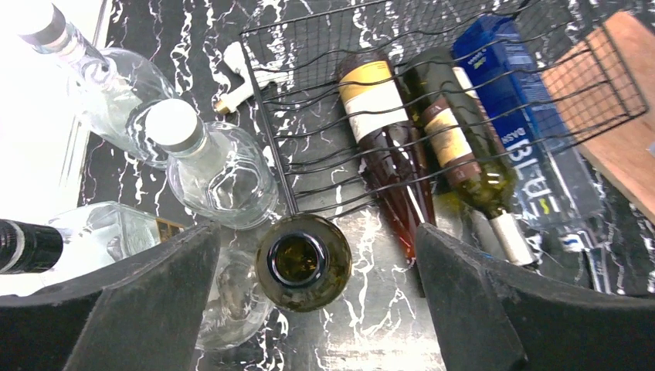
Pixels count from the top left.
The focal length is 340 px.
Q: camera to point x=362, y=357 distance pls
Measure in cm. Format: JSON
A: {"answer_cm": 41}
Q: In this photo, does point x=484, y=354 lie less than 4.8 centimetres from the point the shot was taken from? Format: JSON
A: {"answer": false}
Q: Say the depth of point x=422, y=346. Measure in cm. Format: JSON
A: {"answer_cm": 41}
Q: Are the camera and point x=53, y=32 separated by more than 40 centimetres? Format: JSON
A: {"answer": false}
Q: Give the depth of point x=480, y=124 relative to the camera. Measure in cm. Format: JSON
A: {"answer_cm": 39}
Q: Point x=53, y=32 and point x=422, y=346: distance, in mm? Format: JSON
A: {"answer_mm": 472}
